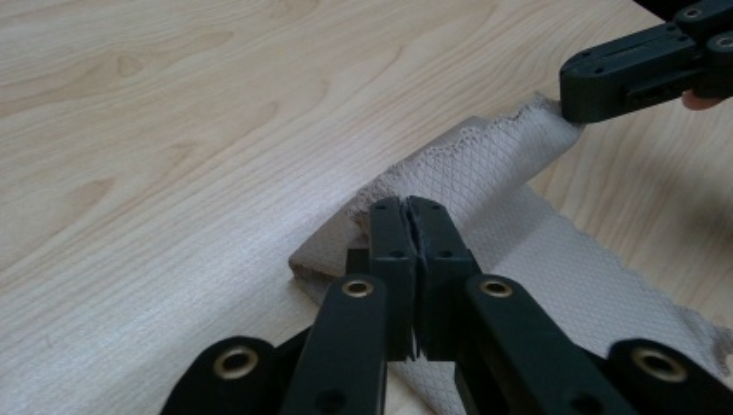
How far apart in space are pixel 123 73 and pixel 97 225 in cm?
8.4

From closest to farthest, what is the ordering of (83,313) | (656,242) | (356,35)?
(83,313) → (656,242) → (356,35)

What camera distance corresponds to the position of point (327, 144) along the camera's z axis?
0.187 metres

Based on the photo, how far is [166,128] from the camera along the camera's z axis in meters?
0.171

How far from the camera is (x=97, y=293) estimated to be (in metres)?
0.130

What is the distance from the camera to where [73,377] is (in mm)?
117

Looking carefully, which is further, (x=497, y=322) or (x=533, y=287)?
(x=533, y=287)

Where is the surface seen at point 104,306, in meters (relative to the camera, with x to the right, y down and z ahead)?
(-0.091, 0.034, 0.129)

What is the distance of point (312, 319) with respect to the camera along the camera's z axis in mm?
141

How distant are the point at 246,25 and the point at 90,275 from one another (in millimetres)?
161

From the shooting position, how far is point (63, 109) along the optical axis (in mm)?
164

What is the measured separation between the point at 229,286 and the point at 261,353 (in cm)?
8.8

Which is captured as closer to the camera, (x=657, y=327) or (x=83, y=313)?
(x=83, y=313)

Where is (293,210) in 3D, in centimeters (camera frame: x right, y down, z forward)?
(-3.2, 0.1, 16.4)

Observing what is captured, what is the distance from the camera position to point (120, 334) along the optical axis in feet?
0.411

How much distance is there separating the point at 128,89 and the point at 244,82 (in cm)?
5.4

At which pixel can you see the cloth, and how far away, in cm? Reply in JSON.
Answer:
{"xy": [484, 182], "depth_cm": 12.5}

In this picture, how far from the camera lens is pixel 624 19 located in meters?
0.340
